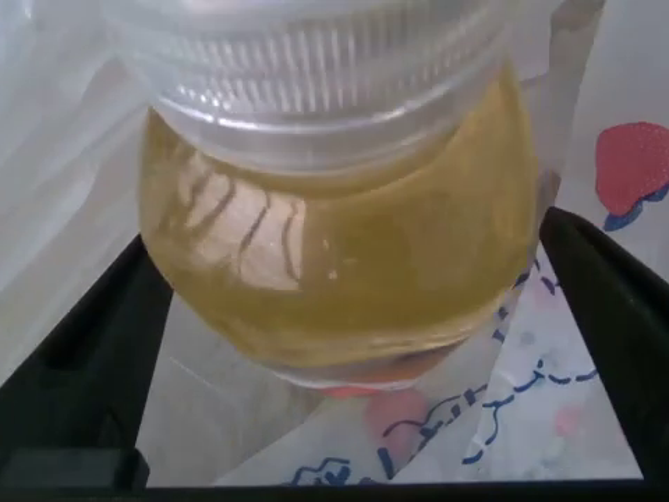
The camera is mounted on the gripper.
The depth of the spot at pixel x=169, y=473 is 17.5cm.
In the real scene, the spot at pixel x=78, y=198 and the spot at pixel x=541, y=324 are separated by 16.1cm, point to point.
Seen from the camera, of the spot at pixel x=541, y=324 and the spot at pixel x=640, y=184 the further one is the spot at pixel x=541, y=324.
